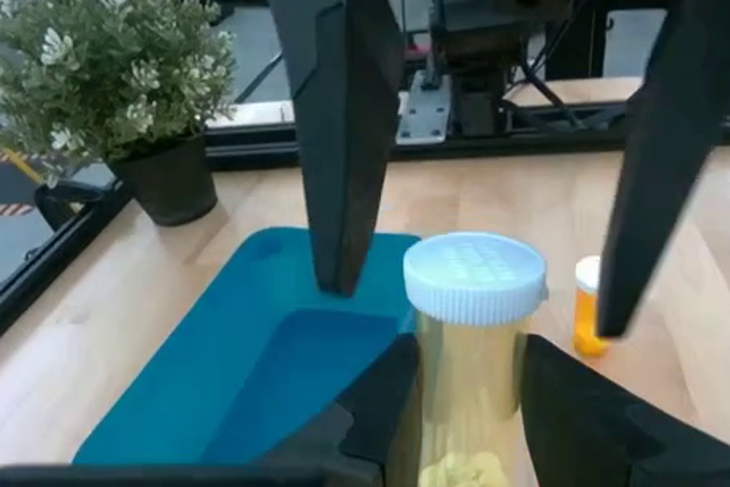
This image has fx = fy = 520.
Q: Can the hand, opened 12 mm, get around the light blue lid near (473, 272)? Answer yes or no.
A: no
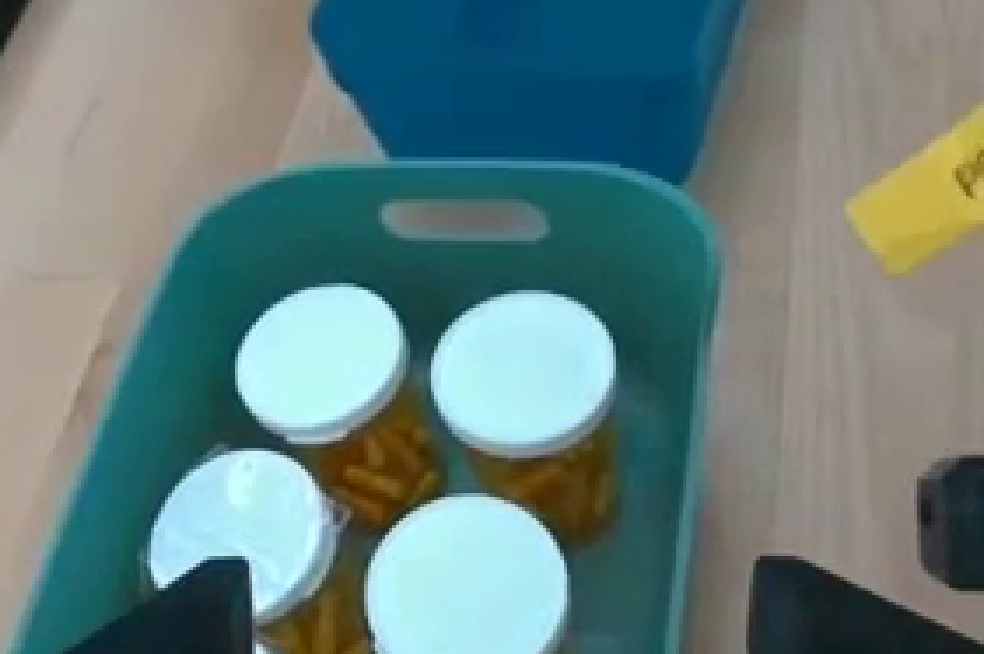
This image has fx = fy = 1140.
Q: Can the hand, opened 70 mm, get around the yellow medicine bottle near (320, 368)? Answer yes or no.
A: yes
